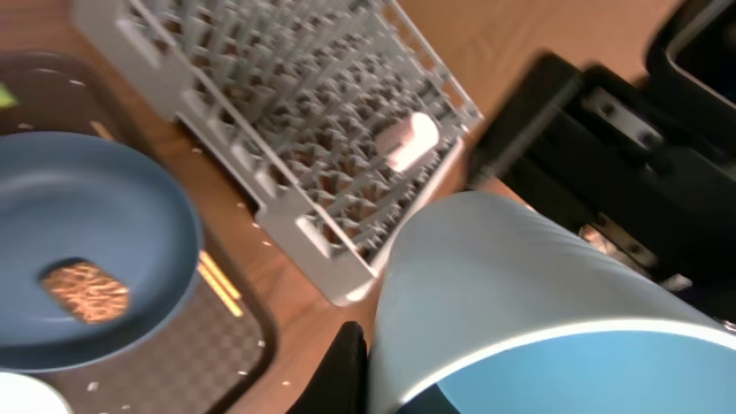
Prompt: Distance of the surface at x=109, y=350 from the lens? Round it.
Response: About 30 centimeters from the camera.

Prompt: Check whether the distance from the camera to the surface at x=317, y=78 exceeds 30 centimeters. (yes/no)
Response: yes

Prompt: Going by depth from the camera, is the surface at x=688, y=212 the nearer one relative to the surface at x=459, y=29? (yes/no)
Response: yes

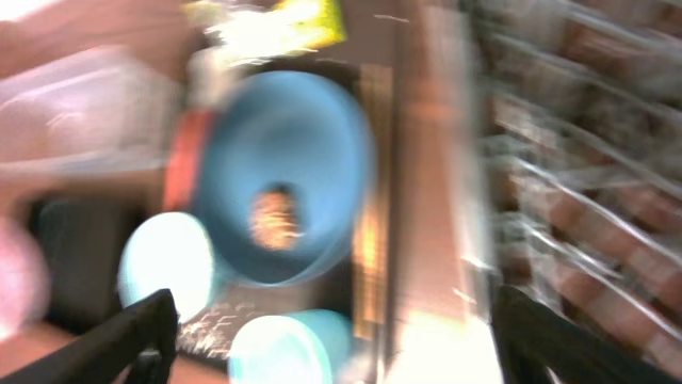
Prompt: Distance of the surface at x=290, y=98 from the lens? Round it.
Response: About 35 centimeters from the camera.

Prompt: Check whether the distance from the camera to the surface at x=605, y=208 exceeds 46 centimeters. (yes/no)
Response: no

Prompt: Going by depth from the camera, is the surface at x=306, y=326 the nearer one relative to the surface at x=395, y=130? (yes/no)
Response: yes

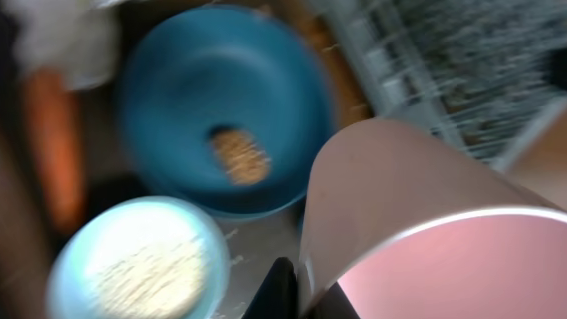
Prompt: Distance of the surface at x=129, y=69 from the lens? Round it.
Response: About 28 centimeters from the camera.

Prompt: Check whether the distance from the camera to the surface at x=222, y=182 exceeds 78 centimeters. (yes/no)
Response: no

Prompt: Going by depth from the camera, is the surface at x=113, y=14 the nearer one relative to the surface at x=488, y=18? (yes/no)
Response: yes

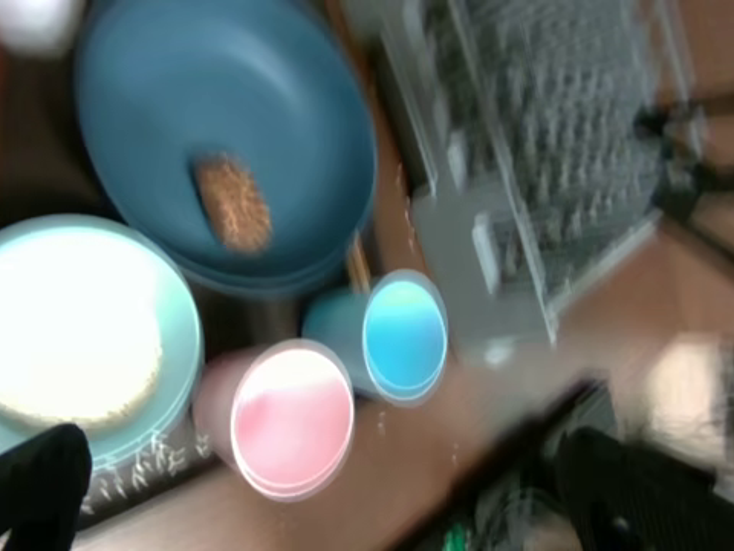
Prompt: Distance of the surface at x=320, y=51 from the lens? Round it.
Response: About 35 centimeters from the camera.

Prompt: Check whether the distance from the camera to the surface at x=542, y=74 exceeds 100 centimeters. (yes/no)
Response: no

Prompt: Going by depth from the camera, is the surface at x=179, y=273 the nearer one relative to the surface at x=682, y=329? (yes/no)
Response: yes

